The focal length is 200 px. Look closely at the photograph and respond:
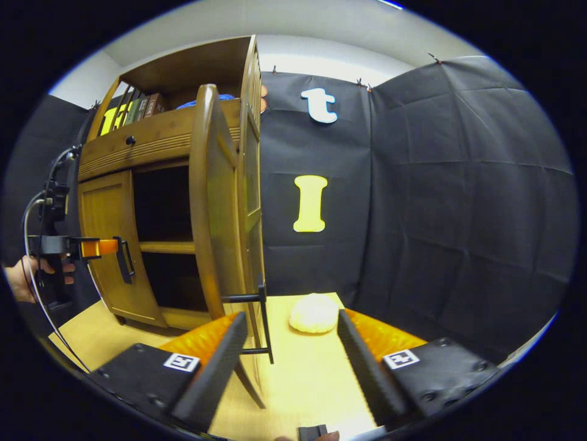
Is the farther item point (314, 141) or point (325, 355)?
point (314, 141)

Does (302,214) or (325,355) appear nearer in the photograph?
(325,355)

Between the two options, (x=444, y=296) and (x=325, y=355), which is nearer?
(x=325, y=355)

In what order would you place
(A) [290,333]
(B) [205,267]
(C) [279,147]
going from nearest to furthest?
(B) [205,267] < (A) [290,333] < (C) [279,147]

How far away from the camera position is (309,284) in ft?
3.64

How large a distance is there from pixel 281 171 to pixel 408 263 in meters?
0.82

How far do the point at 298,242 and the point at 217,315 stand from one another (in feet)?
3.03

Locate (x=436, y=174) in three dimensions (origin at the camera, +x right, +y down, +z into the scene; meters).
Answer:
(0.614, -0.229, 0.661)

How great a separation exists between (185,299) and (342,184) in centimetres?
99.3

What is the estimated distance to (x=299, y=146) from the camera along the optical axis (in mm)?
967

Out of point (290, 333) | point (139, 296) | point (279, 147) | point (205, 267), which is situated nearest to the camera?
point (205, 267)

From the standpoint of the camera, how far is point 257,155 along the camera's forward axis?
67.8 centimetres

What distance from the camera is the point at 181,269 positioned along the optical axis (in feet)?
2.61

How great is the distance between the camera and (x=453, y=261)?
1.889 ft

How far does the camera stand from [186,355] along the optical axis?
0.200 ft

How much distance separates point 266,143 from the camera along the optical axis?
36.63 inches

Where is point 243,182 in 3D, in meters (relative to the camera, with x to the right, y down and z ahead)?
(-0.106, -0.092, 0.397)

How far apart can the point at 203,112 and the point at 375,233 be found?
1.10m

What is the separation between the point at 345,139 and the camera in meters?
1.01

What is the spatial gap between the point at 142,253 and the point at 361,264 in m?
1.15

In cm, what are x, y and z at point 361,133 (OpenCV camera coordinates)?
(41.3, -59.3, 103.2)

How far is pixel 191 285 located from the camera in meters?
0.76

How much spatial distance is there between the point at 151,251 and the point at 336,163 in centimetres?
97.2
